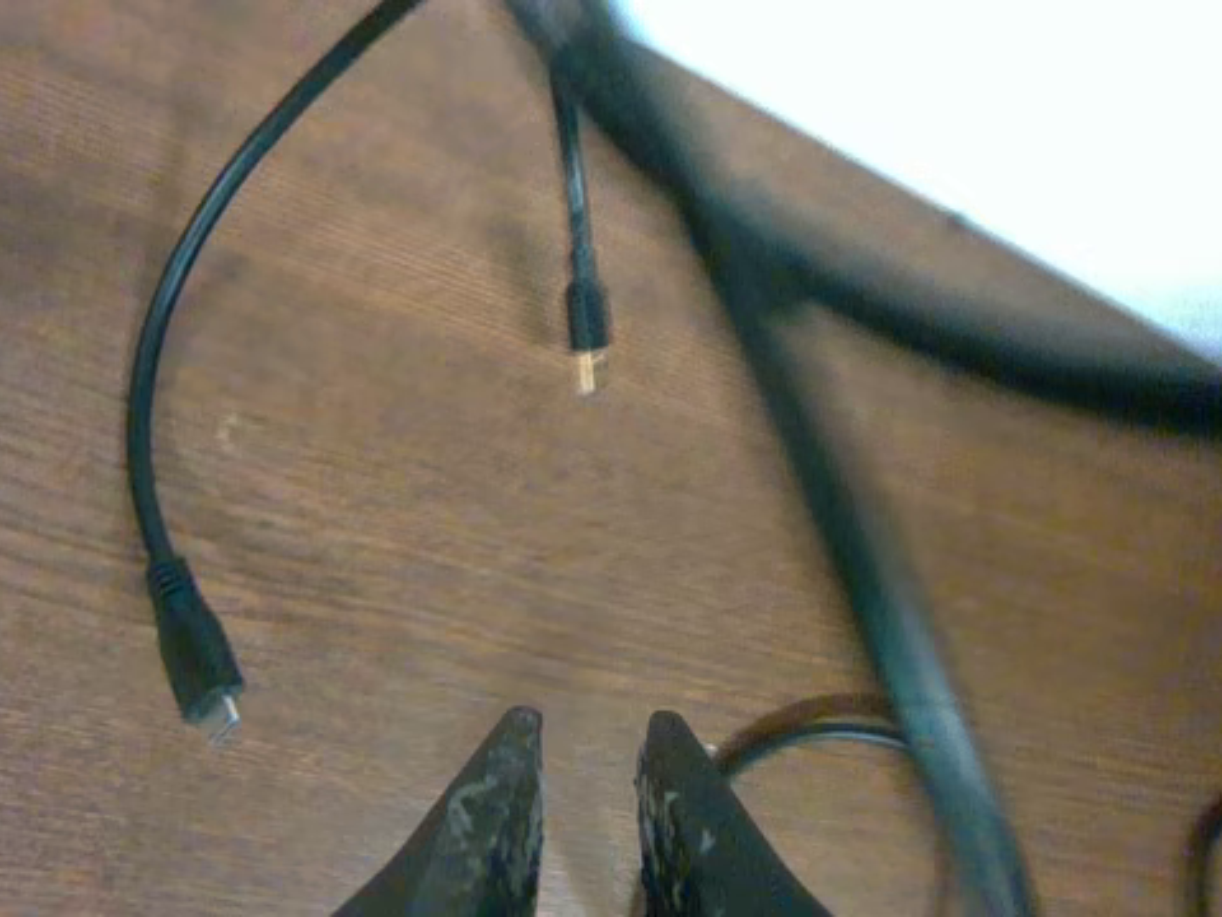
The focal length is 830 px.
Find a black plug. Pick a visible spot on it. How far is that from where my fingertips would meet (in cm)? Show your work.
Where the fingertips would meet: at (601, 754), depth ≈ 9.5 cm
Black plug: at (197, 658), depth ≈ 20.7 cm
Ahead = object depth - fingertip depth = 20.7 - 9.5 = 11.2 cm
Right of the fingertips ≈ -10.3 cm
Down from the fingertips ≈ 1.6 cm
Total distance = sqrt(ahead^2 + right^2 + down^2) = sqrt(11.2^2 + (-10.3)^2 + 1.6^2) = 15.3 cm
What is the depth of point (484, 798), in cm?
7.1
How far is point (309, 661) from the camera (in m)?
0.223
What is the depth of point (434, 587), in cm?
24.3
